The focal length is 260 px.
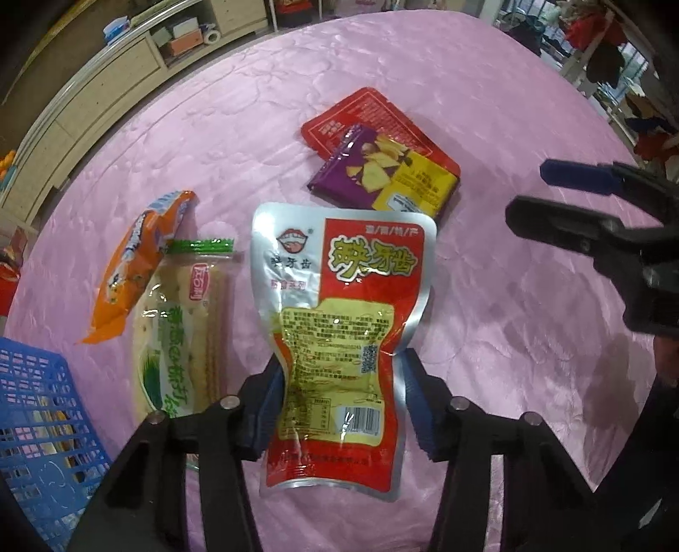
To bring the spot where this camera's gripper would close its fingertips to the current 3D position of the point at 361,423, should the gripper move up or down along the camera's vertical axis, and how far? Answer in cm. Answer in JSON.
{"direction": "down", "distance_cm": 1.8}

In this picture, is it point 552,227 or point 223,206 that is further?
point 223,206

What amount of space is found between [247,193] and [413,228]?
0.090m

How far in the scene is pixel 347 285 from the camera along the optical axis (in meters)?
0.098

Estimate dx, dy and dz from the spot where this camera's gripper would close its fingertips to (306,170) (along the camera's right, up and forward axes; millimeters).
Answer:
(-20, 97, 1)

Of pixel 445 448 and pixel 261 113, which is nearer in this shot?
pixel 445 448

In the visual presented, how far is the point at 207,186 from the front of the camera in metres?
0.130

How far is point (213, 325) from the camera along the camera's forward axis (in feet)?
0.351

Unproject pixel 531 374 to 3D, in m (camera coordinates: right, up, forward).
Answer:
(0.103, -0.049, 0.109)

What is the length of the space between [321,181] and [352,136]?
0.034 m

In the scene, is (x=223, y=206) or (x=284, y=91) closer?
(x=223, y=206)

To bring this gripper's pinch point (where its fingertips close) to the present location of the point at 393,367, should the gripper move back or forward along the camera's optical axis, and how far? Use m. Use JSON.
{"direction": "back", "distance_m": 0.032}

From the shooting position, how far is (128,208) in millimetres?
129

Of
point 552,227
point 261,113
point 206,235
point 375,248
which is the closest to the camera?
point 552,227

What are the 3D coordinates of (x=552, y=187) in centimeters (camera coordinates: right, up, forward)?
(15.4, 7.3, 13.6)

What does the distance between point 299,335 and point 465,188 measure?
0.395 feet

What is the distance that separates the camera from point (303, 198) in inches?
5.01

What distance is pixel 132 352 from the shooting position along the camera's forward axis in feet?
0.352

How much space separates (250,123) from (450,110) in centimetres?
14.2

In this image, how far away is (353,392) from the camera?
9.4cm

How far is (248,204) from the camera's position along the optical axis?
127 mm

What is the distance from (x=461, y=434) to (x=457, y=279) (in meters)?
0.077

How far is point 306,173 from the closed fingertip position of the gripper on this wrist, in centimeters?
9.8

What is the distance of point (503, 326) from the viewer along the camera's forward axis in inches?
4.53

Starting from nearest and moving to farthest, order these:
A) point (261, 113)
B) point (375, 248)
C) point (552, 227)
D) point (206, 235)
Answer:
point (552, 227), point (375, 248), point (206, 235), point (261, 113)

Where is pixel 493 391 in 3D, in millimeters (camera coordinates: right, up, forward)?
(76, -54, 108)

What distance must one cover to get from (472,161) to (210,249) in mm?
161
